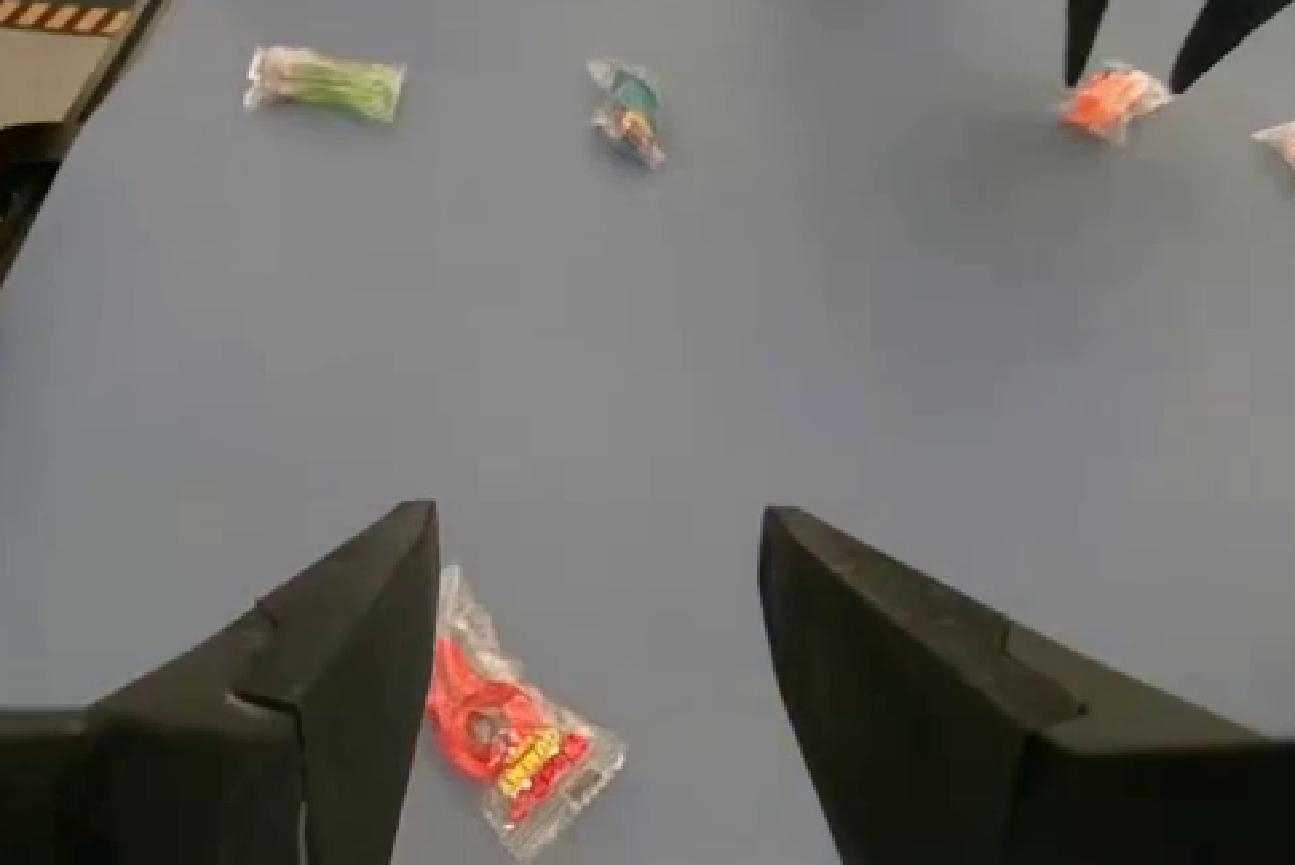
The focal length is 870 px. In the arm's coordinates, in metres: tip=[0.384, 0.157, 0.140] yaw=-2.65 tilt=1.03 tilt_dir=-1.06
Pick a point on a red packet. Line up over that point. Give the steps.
Red packet: at (517, 743)
Going straight down, the gripper lands at: (580, 799)
Offset right in the image ≈ -0.016 m
Offset up in the image ≈ 0.013 m
Image right, in the arm's axes = (cos(yaw), sin(yaw)) = (cos(-2.65), sin(-2.65)) = (-0.882, -0.472)
Image up, in the arm's axes = (-sin(yaw), cos(yaw)) = (0.472, -0.882)
Move = offset right × image right + offset up × image up = -0.016 × (-0.882, -0.472) + 0.013 × (0.472, -0.882) = (0.020, -0.004) m
Target = tip + move = (0.384, 0.157) + (0.020, -0.004) = (0.404, 0.153) m
Distance to move = √(0.020² + (-0.004)²) = 0.02040 m
Lined up already (within 0.02 m)? 0.02040 ≥ 0.02, so no
